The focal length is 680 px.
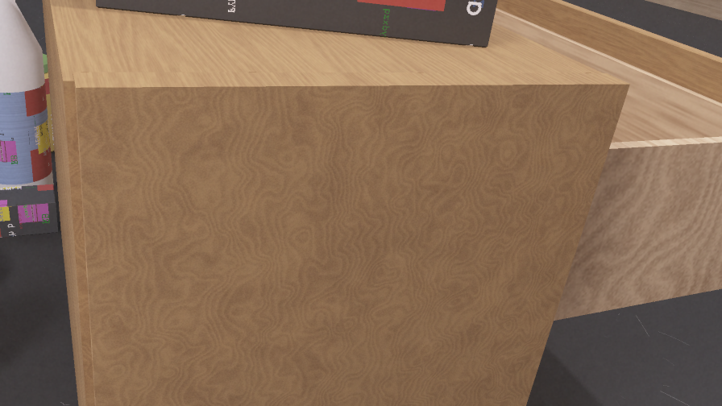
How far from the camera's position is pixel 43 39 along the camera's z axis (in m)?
1.408

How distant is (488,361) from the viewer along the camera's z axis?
37.5 cm

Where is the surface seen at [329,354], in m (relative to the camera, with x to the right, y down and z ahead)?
(-0.015, 0.072, 0.322)

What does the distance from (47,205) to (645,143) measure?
2.055 ft

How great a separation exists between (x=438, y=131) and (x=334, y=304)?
92mm

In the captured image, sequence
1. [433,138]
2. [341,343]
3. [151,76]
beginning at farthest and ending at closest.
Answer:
1. [341,343]
2. [433,138]
3. [151,76]

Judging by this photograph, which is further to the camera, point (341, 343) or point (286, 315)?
point (341, 343)

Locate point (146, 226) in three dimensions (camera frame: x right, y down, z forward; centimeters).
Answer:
(-8.0, 0.9, 25.2)

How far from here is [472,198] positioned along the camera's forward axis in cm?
31.2

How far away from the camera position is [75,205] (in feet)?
0.806

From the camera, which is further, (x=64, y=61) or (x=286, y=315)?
(x=286, y=315)

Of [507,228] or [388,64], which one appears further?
[507,228]

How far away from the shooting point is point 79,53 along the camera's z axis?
0.827 feet

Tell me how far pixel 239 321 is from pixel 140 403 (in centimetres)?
5.5

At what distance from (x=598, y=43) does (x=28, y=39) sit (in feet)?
1.910

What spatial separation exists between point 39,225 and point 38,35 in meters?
0.838

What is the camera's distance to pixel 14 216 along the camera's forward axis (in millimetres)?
739

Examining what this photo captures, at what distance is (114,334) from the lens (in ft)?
0.881

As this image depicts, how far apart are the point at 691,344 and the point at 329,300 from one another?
1.911 feet

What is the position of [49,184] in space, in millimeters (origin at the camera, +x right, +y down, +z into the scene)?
(-361, -21, 784)

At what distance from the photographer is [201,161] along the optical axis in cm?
24.9

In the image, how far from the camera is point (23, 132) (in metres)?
0.751

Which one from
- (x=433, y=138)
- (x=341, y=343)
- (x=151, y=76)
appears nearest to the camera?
(x=151, y=76)
